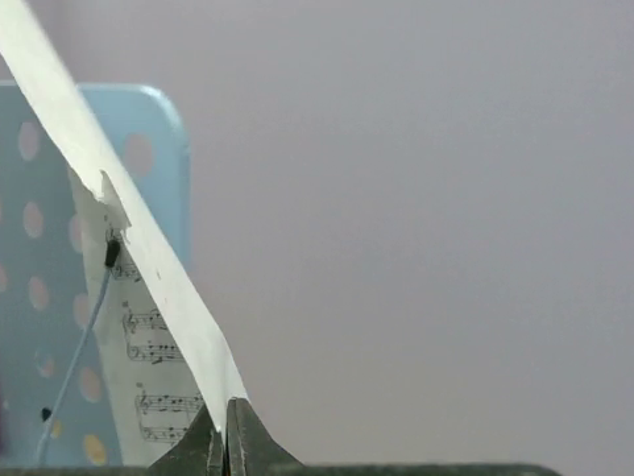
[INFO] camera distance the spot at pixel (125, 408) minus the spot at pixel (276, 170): -41.5 centimeters
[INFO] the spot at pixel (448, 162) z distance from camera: 59.7 centimeters
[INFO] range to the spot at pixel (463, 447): 62.6 centimeters
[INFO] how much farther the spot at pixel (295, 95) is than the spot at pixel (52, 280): 37.0 centimeters
